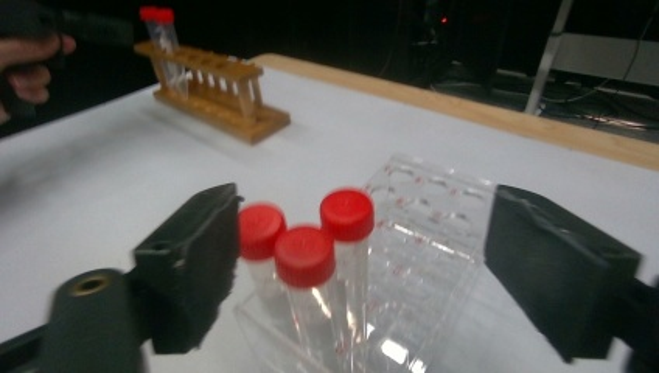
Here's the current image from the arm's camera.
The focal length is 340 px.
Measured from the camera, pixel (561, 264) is 6.8 cm away.
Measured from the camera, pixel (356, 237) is 12.4 cm away.
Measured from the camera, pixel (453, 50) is 201.3 cm away.
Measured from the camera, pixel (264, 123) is 41.8 cm away.
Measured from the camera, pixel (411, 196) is 21.5 cm away.
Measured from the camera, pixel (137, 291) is 6.3 cm away.
